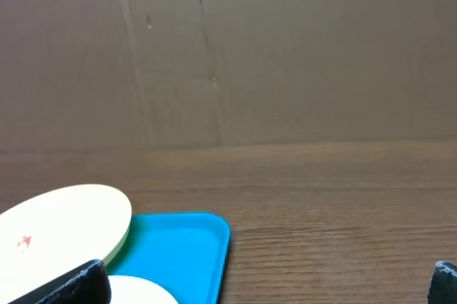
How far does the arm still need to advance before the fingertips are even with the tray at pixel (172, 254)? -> Looks like 22.3 centimeters.
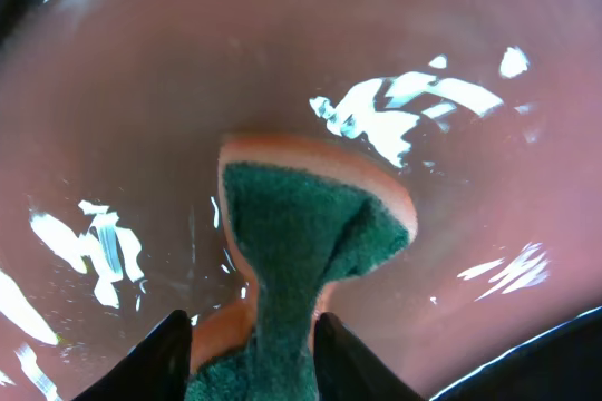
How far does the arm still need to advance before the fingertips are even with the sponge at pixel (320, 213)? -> Looks like 0.9 centimeters.
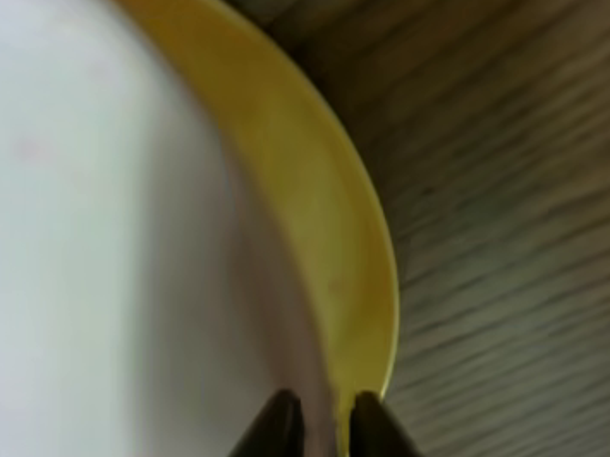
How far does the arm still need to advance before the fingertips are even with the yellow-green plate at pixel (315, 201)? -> Looks like 6.2 centimeters.
